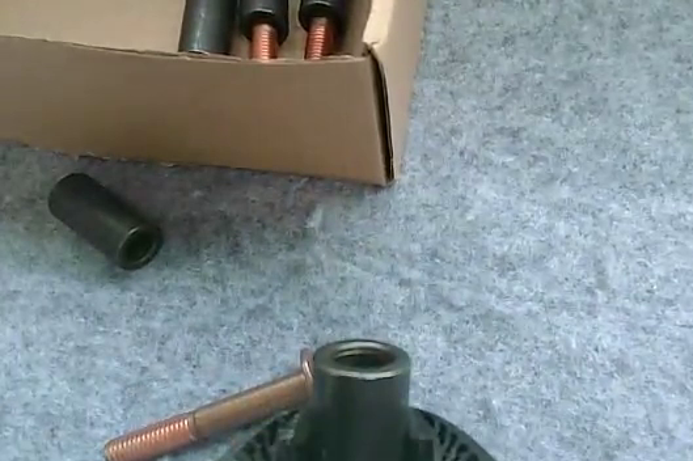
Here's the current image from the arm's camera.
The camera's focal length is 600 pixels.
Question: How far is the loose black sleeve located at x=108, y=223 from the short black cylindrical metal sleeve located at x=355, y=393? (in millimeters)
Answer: 127 mm

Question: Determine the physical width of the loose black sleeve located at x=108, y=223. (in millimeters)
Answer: 18 mm

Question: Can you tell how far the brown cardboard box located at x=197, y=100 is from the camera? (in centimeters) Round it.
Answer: 17 cm

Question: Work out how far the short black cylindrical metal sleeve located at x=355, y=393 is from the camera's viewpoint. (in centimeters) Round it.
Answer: 11 cm

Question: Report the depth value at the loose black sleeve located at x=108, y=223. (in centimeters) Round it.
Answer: 19 cm

